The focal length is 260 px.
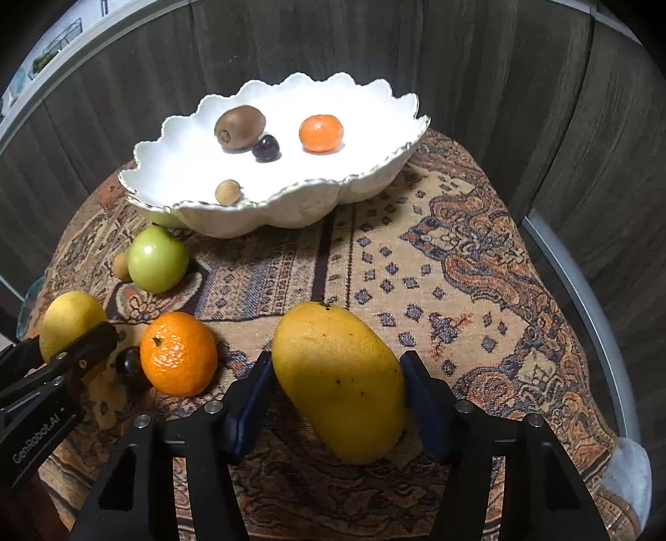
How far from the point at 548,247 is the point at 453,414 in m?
0.34

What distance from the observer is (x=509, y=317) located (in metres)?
0.14

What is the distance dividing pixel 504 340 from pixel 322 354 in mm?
117

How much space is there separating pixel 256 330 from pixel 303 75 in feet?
1.06

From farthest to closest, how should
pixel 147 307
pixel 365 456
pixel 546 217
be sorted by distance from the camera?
pixel 546 217, pixel 147 307, pixel 365 456

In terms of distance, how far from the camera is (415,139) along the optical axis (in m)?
0.16

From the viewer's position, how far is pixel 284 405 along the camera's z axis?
0.12m

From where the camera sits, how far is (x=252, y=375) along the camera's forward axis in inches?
3.60

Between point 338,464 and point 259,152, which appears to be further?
point 259,152

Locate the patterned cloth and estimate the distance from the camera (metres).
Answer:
(439, 259), 0.170 metres

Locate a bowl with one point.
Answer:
(278, 184)

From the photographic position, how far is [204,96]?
1.270 ft

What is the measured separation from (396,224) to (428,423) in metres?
0.15

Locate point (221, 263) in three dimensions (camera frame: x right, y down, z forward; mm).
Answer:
(-82, -6, 180)

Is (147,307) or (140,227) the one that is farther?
(140,227)

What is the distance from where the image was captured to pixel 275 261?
179 millimetres

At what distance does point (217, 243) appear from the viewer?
0.19m

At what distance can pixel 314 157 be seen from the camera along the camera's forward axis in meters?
0.25

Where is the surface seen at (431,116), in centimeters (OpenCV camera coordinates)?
(20.3, -32.9, 44.9)
